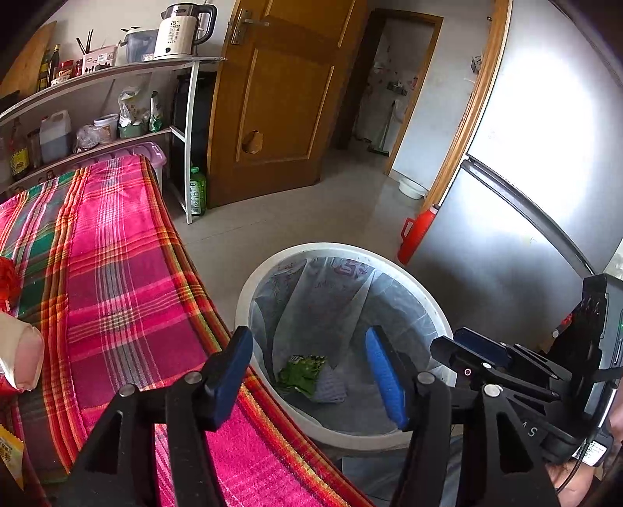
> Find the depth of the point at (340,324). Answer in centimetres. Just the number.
37.2
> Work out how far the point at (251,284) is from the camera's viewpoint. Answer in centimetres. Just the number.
22.8
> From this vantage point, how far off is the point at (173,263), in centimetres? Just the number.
17.0
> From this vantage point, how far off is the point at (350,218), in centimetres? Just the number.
139.0
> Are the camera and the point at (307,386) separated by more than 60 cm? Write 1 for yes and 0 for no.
0
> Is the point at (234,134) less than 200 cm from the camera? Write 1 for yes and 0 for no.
1
